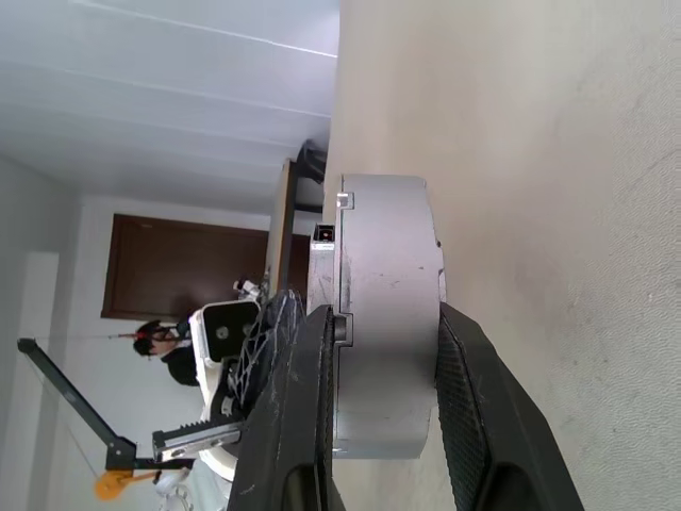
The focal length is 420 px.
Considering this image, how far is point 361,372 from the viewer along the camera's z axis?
93 millimetres

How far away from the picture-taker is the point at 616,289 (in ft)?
0.439

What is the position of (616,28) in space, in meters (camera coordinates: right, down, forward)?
(0.096, -0.077, 0.142)

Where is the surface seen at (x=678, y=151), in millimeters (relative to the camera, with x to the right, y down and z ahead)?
(98, -29, 118)

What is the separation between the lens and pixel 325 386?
2.83 inches

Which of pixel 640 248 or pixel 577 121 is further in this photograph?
pixel 577 121

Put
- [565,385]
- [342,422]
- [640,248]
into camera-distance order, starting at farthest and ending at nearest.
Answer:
[565,385], [640,248], [342,422]

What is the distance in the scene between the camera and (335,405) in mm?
97

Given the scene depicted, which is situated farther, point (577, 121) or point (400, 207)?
point (577, 121)

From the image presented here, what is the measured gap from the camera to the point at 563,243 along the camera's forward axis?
6.19 inches

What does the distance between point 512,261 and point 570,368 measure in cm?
5.3

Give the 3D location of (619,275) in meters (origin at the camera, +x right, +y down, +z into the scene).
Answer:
(0.091, 0.007, 0.133)

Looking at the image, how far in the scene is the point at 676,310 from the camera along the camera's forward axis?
115 millimetres

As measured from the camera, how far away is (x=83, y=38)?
1128 millimetres

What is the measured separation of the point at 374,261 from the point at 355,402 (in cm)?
3.3

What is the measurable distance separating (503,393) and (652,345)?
0.268ft

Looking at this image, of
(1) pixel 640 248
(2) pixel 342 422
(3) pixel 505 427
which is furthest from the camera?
(1) pixel 640 248

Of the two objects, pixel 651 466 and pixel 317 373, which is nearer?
pixel 317 373

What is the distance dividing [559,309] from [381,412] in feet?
0.315

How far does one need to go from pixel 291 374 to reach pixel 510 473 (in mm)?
37

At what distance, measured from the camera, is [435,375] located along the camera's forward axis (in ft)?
0.307

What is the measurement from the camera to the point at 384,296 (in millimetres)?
93

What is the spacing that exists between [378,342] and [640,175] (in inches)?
4.06
